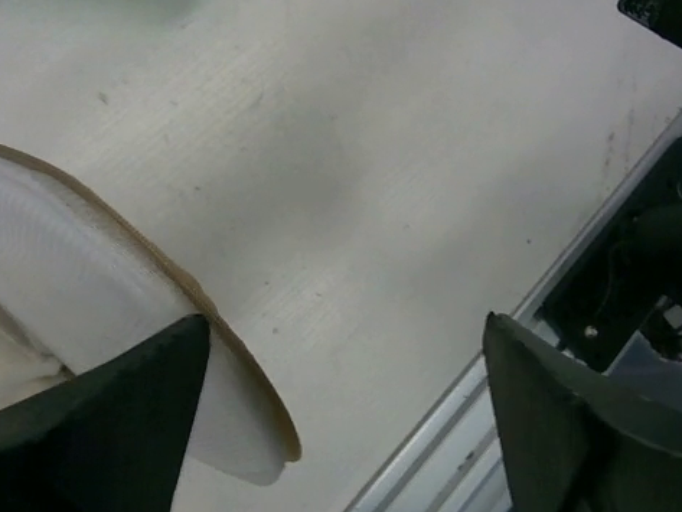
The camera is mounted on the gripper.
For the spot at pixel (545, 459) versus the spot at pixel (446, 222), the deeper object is the spot at pixel (446, 222).
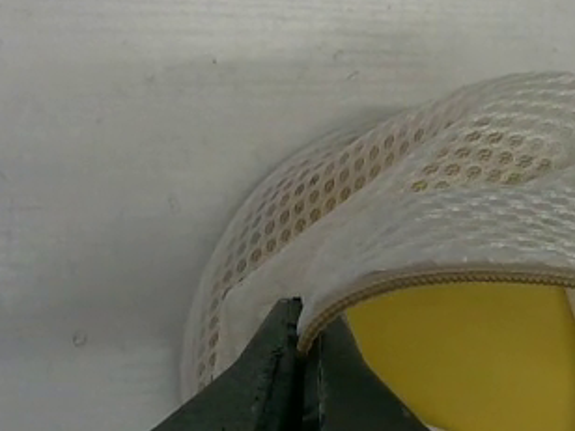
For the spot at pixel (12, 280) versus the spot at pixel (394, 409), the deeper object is the spot at pixel (12, 280).
